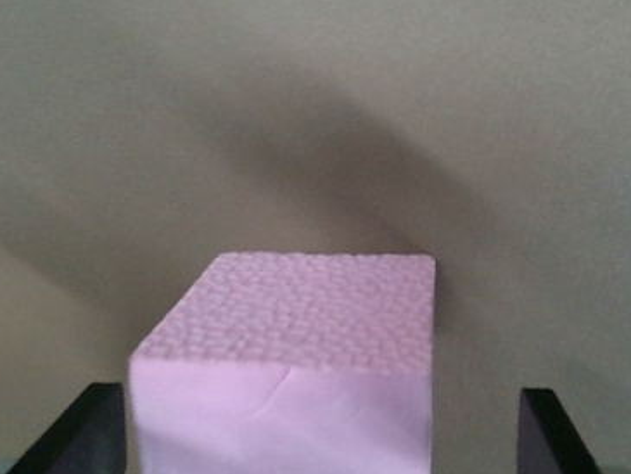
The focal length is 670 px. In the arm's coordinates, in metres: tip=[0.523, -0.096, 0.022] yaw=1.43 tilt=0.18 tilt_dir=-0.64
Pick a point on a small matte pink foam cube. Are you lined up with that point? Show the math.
Small matte pink foam cube: pixel (280, 386)
Where the gripper would land: (322, 421)
Gap right in the image ≈ -0.002 m
Gap up in the image ≈ 0.029 m
Image right, in the arm's axes = (cos(yaw), sin(yaw)) = (cos(1.43), sin(1.43)) = (0.140, 0.990)
Image up, in the arm's axes = (-sin(yaw), cos(yaw)) = (-0.990, 0.140)
Move = gap right × image right + gap up × image up = -0.002 × (0.140, 0.990) + 0.029 × (-0.990, 0.140) = (-0.029, 0.002) m
Target = tip + move = (0.523, -0.096) + (-0.029, 0.002) = (0.494, -0.094) m
Length of the move = √((-0.029)² + 0.002²) = 0.029 m
Lined up (within 0.02 m)? 0.029 ≥ 0.02, so no
